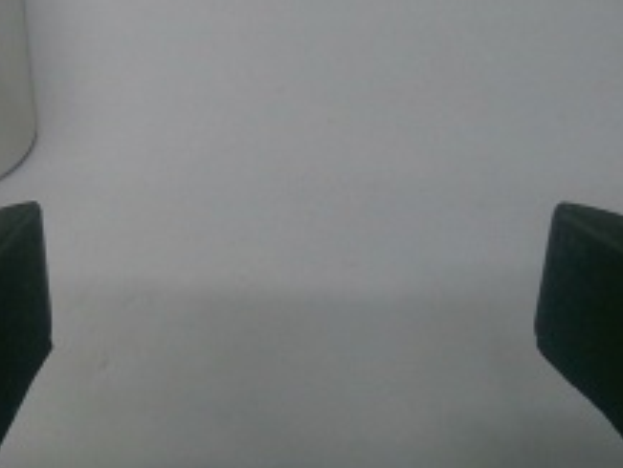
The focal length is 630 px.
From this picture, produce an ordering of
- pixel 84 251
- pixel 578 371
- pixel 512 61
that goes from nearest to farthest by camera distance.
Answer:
pixel 578 371 → pixel 84 251 → pixel 512 61

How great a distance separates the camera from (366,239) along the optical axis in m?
0.146

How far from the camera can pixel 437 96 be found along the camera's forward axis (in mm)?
173

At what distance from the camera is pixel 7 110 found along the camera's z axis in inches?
5.88

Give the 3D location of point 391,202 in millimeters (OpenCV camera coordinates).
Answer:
(18, -8, 152)

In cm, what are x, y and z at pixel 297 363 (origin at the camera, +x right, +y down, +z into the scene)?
(-0.3, 2.6, 12.8)

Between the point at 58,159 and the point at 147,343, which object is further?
the point at 58,159

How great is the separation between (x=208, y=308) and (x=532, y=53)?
0.389 feet

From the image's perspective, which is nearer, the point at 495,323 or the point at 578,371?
the point at 578,371

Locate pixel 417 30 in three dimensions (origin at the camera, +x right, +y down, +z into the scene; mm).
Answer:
(32, -62, 191)

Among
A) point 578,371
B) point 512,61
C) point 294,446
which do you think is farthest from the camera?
point 512,61

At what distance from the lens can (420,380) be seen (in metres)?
0.126

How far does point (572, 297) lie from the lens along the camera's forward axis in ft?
0.301

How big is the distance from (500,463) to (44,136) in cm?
13.6

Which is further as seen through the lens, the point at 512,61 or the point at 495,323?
the point at 512,61

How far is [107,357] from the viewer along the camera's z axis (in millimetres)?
128

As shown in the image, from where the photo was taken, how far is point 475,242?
0.476ft

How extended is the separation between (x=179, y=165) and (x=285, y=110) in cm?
3.4

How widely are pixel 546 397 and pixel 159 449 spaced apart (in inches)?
2.86

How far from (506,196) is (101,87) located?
0.116 m

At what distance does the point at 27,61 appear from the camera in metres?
0.177

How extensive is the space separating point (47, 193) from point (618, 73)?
0.510 ft

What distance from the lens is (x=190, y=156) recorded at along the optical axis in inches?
6.34
